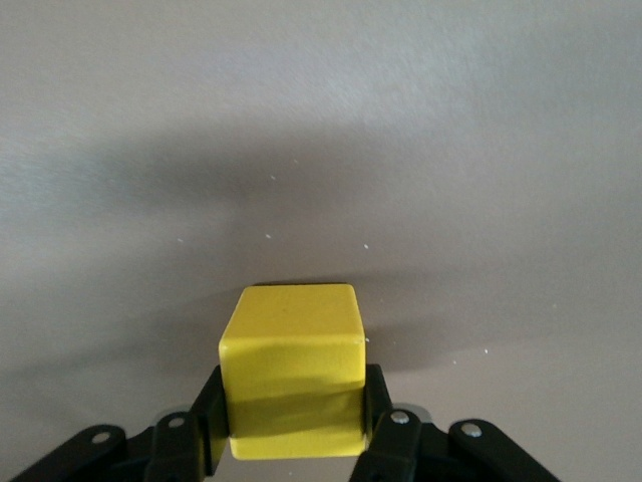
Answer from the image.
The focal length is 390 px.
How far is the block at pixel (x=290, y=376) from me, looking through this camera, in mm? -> 136 mm
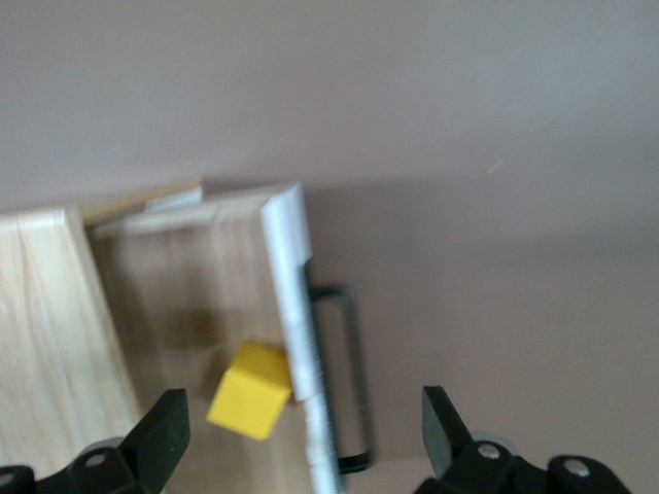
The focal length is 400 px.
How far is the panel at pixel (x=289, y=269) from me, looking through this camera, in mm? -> 268 mm
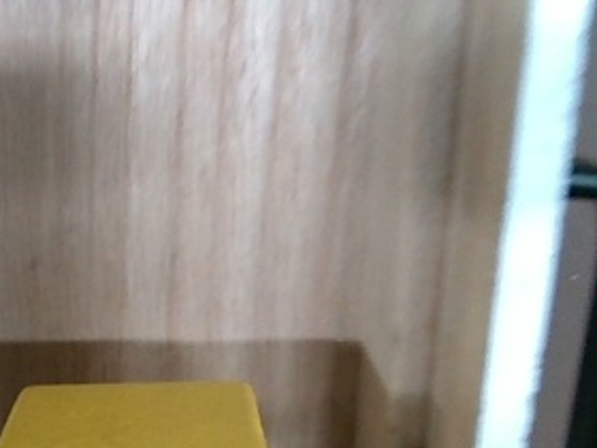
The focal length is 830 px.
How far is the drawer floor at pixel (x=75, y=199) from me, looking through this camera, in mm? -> 191 mm
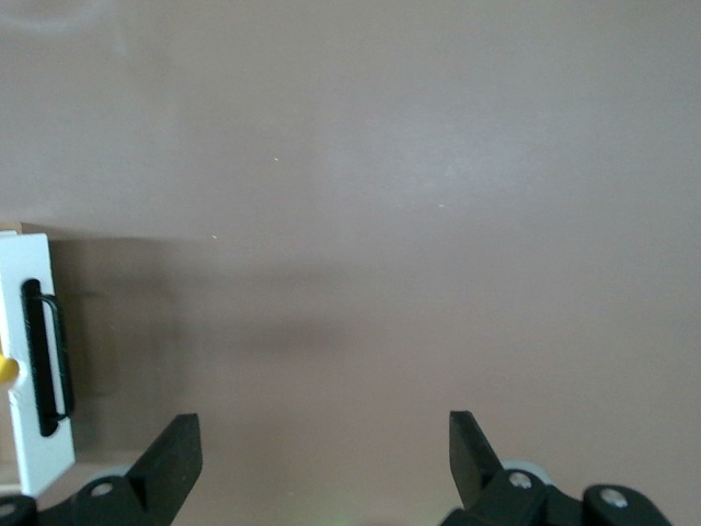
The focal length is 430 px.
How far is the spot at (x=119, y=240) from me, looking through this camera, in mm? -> 667 mm
